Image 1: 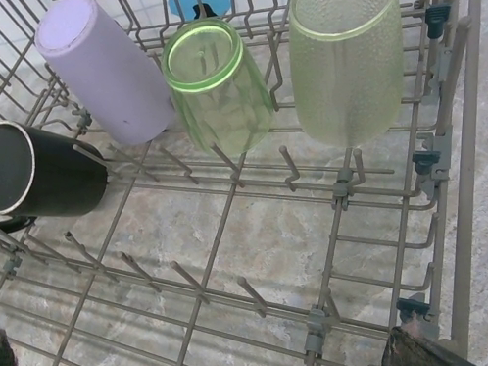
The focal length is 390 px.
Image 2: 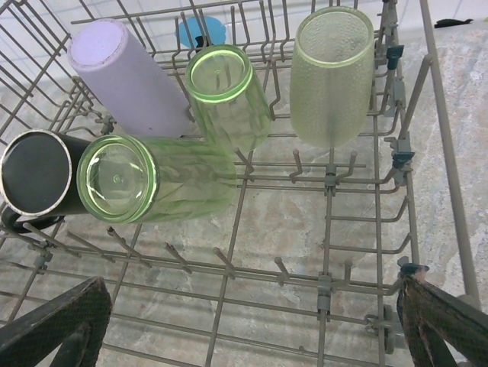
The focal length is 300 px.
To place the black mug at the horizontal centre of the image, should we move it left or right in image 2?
Right.
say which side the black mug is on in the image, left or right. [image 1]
Left.
